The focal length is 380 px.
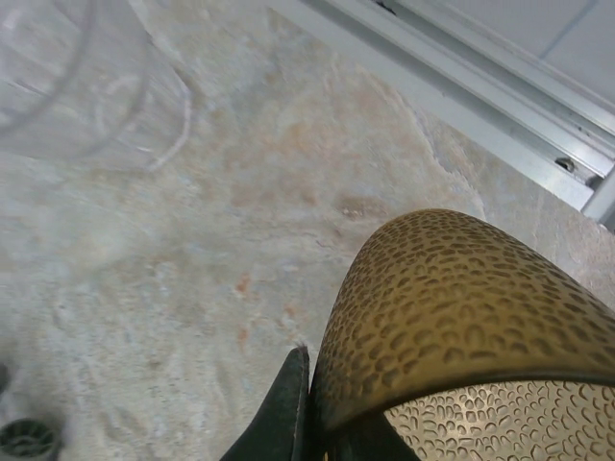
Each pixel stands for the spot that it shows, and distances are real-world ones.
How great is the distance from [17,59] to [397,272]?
122mm

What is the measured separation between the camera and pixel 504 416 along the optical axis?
111 millimetres

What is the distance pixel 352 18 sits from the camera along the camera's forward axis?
210 mm

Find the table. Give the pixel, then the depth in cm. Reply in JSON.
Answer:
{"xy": [191, 250], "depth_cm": 19.9}

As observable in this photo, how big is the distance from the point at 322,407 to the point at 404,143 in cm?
14.8

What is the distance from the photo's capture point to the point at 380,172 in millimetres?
189

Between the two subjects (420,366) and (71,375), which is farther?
(71,375)

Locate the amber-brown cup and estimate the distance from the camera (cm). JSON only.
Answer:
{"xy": [461, 318], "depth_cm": 6.6}

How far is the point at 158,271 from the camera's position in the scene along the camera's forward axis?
0.659 feet

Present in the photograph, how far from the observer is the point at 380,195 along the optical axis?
18.8cm

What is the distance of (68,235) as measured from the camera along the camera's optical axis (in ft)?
0.687

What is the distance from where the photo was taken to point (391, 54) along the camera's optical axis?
0.205 m

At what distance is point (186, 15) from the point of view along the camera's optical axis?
210 mm

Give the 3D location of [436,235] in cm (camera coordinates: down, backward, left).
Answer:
(0.1, -9.7, -3.2)

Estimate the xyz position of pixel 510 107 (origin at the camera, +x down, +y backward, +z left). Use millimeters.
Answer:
(-66, -198, -106)

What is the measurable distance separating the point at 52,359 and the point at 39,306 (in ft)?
0.099

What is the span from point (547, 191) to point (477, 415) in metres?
0.117

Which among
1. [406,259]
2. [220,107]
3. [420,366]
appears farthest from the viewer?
[220,107]

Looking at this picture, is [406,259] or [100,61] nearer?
[406,259]
